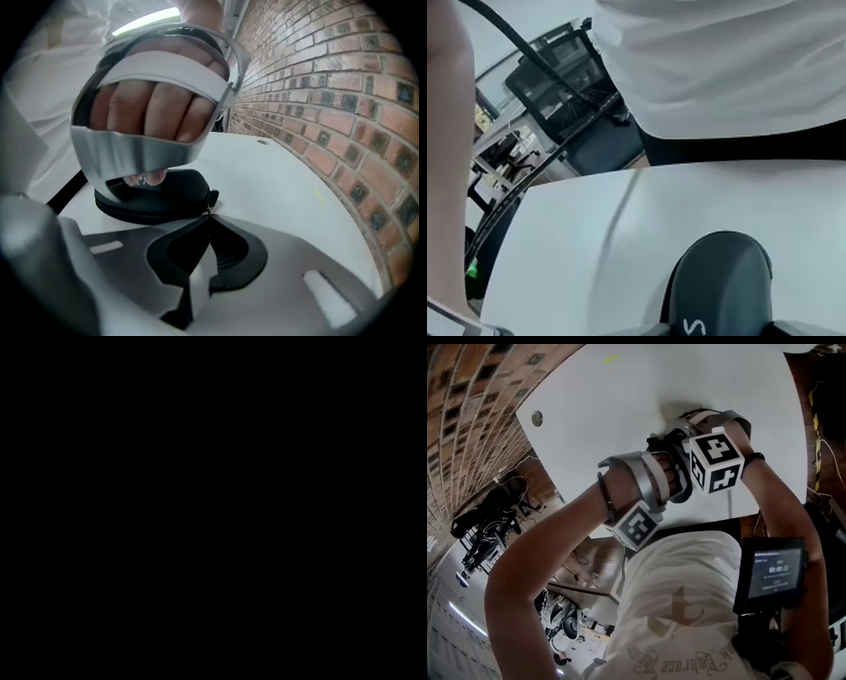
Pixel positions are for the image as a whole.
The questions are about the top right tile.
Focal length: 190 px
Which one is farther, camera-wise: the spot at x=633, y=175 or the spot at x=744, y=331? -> The spot at x=633, y=175
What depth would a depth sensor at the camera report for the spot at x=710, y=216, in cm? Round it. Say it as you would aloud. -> Eighteen centimetres
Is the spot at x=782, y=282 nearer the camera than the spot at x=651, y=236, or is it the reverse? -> The spot at x=782, y=282
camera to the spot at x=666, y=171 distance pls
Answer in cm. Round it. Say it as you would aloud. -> Twenty-five centimetres
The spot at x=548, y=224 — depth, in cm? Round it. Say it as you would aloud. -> Thirty centimetres
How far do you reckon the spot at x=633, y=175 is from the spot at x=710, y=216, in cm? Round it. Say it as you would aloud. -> Thirteen centimetres
